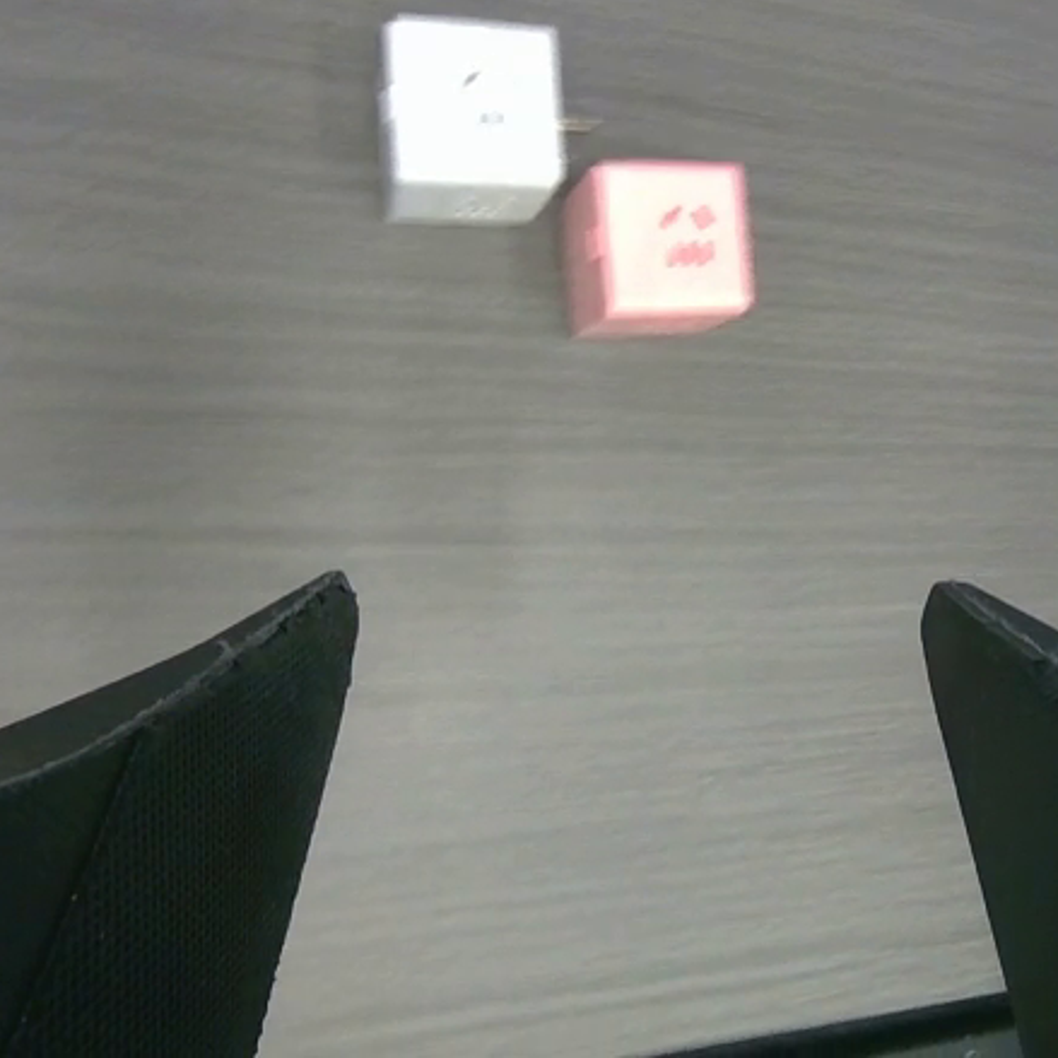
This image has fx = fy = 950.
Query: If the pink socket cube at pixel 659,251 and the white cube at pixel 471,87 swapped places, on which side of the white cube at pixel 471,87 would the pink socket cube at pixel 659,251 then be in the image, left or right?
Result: Left.
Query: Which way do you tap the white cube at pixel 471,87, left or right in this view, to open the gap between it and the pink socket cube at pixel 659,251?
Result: Left.
